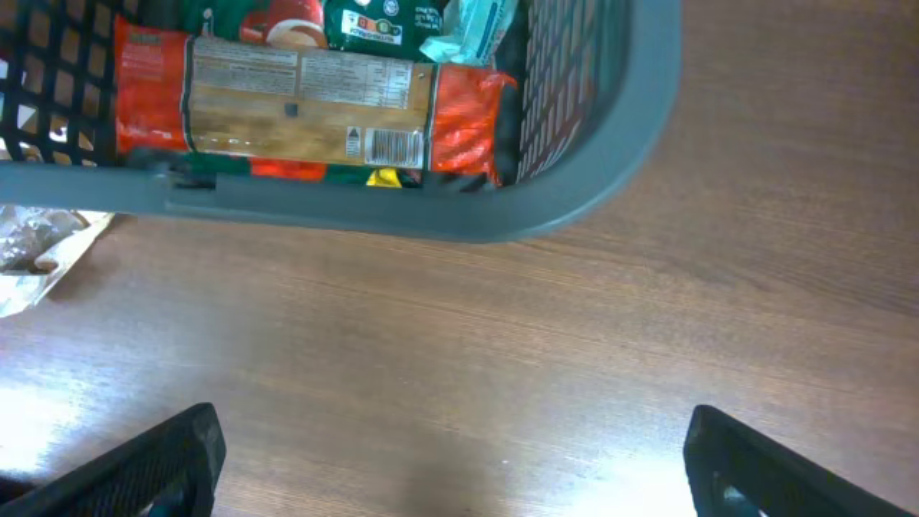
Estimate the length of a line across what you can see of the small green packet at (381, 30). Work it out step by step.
Physical size ~ 8.8 cm
Endpoints: (326, 30), (440, 30)
Apparent size = 440 - 326 = 114 px
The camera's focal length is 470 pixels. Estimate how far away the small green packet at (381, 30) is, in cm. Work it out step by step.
Depth = focal length * physical size / apparent size = 470 * 8.8 / 114 = 36.3 cm
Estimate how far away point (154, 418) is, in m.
0.44
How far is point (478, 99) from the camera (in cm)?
34.4
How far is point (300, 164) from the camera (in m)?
0.36
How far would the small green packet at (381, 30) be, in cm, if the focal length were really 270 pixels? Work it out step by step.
Depth = focal length * physical size / apparent size = 270 * 8.8 / 114 = 20.8 cm
